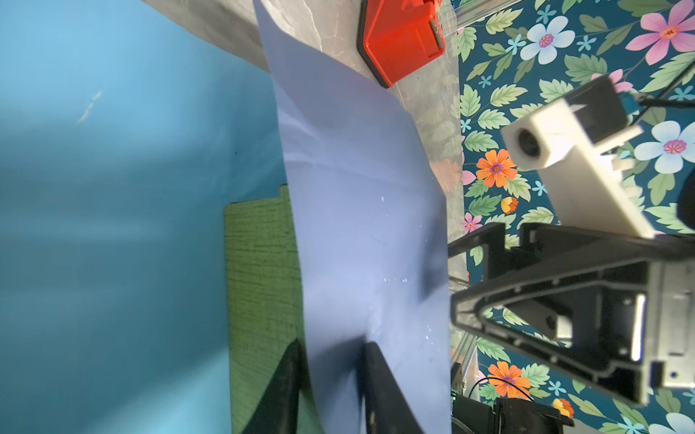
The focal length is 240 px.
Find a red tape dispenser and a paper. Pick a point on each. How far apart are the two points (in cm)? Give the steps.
Red tape dispenser: at (399, 37), depth ≈ 21.9 cm
Paper: at (353, 291), depth ≈ 9.3 cm
Gap in the image plane ≈ 18.7 cm
Depth gap = 21.9 − 9.3 = 12.6 cm
Total distance = √(gap in the image plane² + depth gap²) = √(18.7² + 12.6²) = 22.5 cm
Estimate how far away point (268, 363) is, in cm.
10.4
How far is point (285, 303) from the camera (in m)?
0.10
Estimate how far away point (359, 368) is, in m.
0.09
